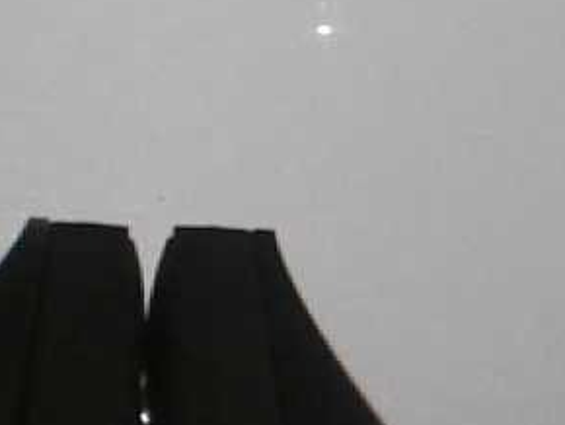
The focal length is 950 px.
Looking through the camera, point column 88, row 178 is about nineteen inches away.
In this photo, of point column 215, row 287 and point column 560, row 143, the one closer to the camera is point column 215, row 287.
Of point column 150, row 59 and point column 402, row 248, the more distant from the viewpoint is point column 150, row 59.
